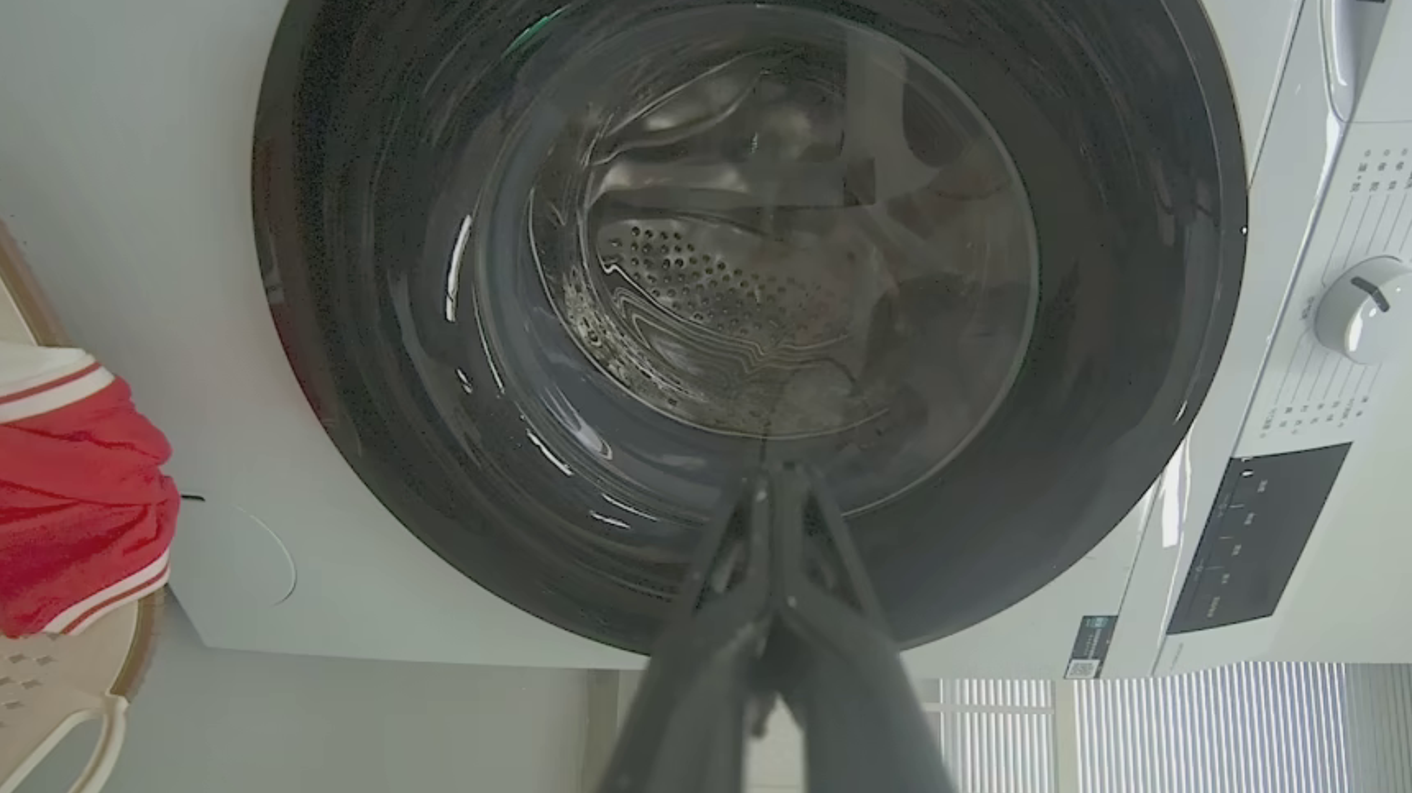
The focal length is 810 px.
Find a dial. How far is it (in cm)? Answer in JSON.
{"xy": [1375, 302], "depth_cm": 42.1}
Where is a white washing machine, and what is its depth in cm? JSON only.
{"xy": [550, 191], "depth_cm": 46.1}
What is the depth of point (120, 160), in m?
0.42
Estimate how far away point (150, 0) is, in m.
0.37
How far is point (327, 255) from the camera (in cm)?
41.1
